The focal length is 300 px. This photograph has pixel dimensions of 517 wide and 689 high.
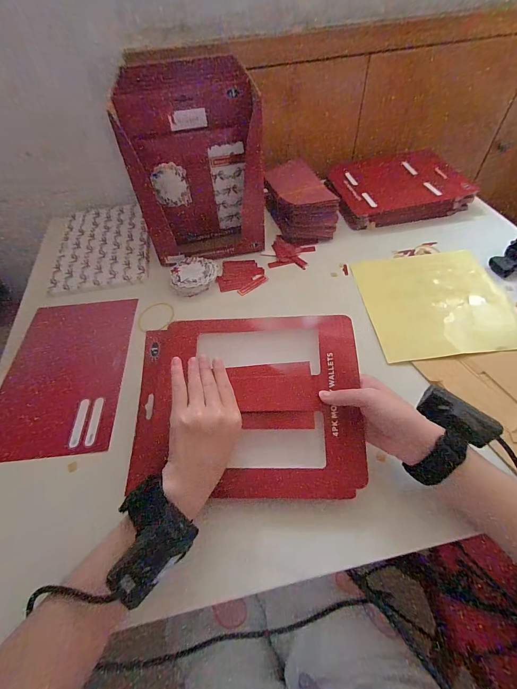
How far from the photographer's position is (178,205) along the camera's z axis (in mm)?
525

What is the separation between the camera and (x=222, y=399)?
12.52 inches

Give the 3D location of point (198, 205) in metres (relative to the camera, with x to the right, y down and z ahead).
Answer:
(-0.107, -0.248, 0.538)

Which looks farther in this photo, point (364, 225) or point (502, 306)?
point (364, 225)

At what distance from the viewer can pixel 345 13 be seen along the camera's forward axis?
56.4 cm

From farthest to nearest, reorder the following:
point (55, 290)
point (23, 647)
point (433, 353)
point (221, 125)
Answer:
1. point (55, 290)
2. point (221, 125)
3. point (433, 353)
4. point (23, 647)

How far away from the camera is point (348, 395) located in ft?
1.009

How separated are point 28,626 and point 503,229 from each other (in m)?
0.888

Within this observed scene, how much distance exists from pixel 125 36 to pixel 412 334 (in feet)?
2.264

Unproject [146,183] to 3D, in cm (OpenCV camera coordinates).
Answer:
(-18.0, -25.8, 48.4)

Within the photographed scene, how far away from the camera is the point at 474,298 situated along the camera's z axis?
0.484 meters

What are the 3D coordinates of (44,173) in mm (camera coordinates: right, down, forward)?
(-438, -349, 618)

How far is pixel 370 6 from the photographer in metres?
0.569

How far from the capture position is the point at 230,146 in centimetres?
49.6

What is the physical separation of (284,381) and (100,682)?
0.984ft

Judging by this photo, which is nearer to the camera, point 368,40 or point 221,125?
point 221,125

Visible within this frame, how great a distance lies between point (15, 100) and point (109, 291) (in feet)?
1.237

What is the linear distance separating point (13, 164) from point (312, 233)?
58.8 cm

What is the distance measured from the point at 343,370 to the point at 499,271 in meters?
0.392

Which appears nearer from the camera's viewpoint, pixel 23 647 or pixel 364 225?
pixel 23 647

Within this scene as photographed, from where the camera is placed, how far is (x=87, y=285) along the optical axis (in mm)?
535

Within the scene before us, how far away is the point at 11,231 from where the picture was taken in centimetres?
61.7

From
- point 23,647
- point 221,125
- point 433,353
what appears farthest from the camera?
point 221,125
